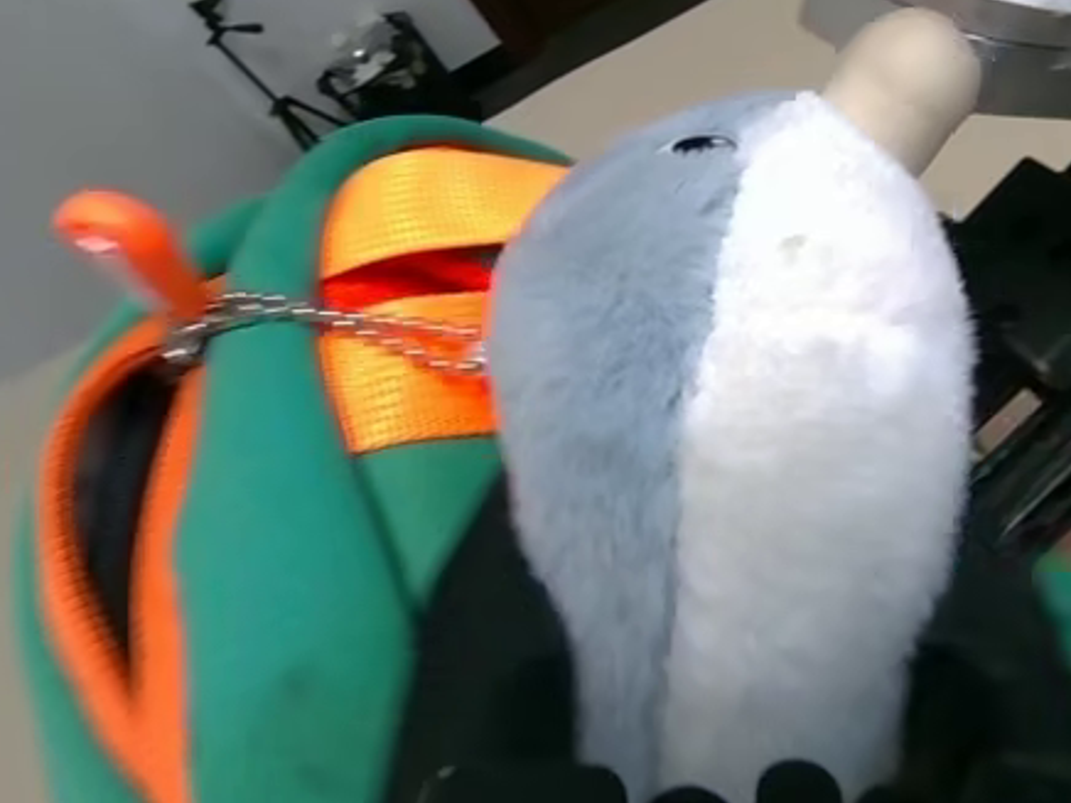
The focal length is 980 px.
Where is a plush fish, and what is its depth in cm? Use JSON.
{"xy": [728, 352], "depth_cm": 8.1}
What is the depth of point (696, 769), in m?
0.08
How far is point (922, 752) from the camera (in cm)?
7.9
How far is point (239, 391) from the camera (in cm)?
12.4
